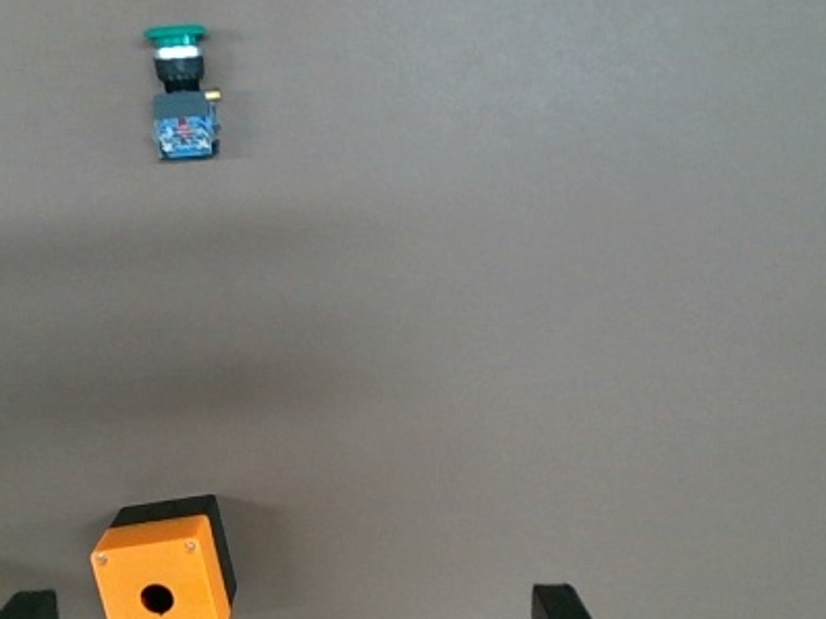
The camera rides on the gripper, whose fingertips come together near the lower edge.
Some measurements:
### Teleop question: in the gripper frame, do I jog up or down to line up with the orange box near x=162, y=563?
Down.

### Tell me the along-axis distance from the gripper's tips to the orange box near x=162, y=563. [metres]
About 0.338 m.

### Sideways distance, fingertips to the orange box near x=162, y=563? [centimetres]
Left: 10.6 cm.

